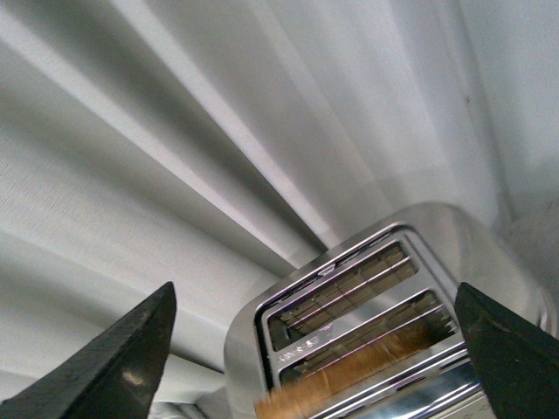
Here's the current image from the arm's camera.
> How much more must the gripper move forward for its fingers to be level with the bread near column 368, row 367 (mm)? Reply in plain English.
Counting only the direction the gripper points, the bread near column 368, row 367 is ahead of the jaw tips by 80 millimeters.
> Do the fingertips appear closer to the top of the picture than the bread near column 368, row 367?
Yes.
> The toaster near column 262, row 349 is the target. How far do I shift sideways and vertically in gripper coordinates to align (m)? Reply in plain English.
To center the toaster near column 262, row 349 on the tool axis, the gripper moves 0.023 meters to the left and 0.183 meters down.
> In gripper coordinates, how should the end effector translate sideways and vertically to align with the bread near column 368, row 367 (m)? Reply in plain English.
The in-plane displacement from the gripper axis to the bread near column 368, row 367 amounts to 0.054 meters to the right and 0.144 meters down.
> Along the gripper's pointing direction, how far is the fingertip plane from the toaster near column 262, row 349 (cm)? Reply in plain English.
To be level with the toaster near column 262, row 349, the gripper must still advance 12.6 centimeters.
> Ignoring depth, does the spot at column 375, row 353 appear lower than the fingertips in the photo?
Yes.
